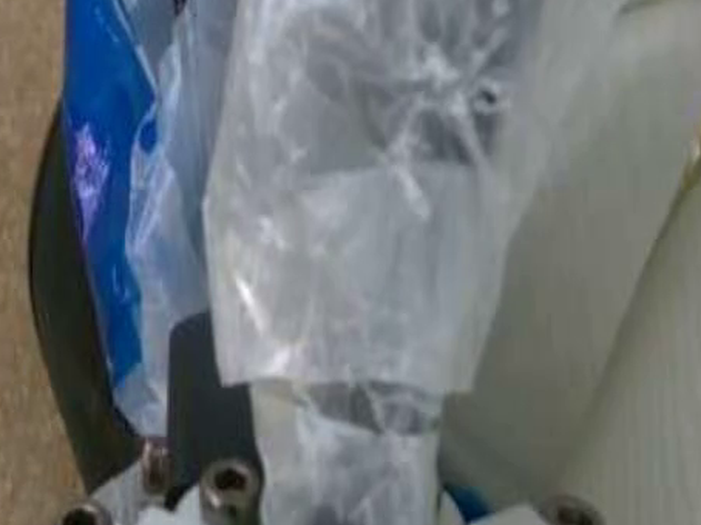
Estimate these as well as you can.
- Which object, the spot at pixel 17,476 or the spot at pixel 172,88, has more distance to the camera?
[A] the spot at pixel 172,88
[B] the spot at pixel 17,476
- B
- Which object, the spot at pixel 5,196 or the spot at pixel 139,98, has more distance to the camera?
[A] the spot at pixel 139,98
[B] the spot at pixel 5,196
- B
- Which object, the spot at pixel 186,377 or the spot at pixel 16,45, has more distance to the camera?
[A] the spot at pixel 186,377
[B] the spot at pixel 16,45
- B
- Where along the depth axis is the spot at pixel 10,235, counting from the camera?
[A] 1336 millimeters
[B] 378 millimeters
[C] 710 millimeters
[D] 201 millimeters
- B
